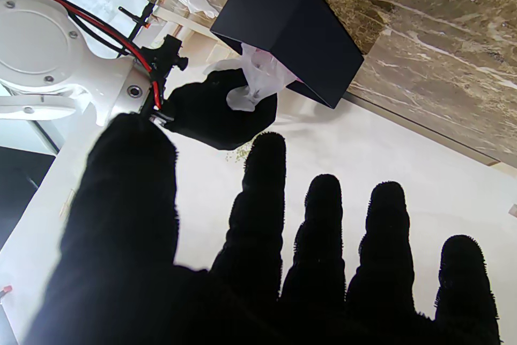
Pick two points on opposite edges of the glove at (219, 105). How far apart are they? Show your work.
True span: about 12.1 cm
Edges: (176, 89), (270, 124)
Span in pixels = sqrt((270 - 176)^2 + (124 - 89)^2) = 100 px
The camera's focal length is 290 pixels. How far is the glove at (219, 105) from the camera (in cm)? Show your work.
Depth = focal length * true span / span in pixels = 290 * 12.1 / 100 = 35.1 cm
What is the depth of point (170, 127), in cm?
34.6
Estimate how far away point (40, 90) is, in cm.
25.3
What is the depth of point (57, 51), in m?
0.252
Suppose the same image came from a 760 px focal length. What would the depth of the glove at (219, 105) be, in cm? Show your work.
Depth = focal length * true span / span in pixels = 760 * 12.1 / 100 = 92.0 cm
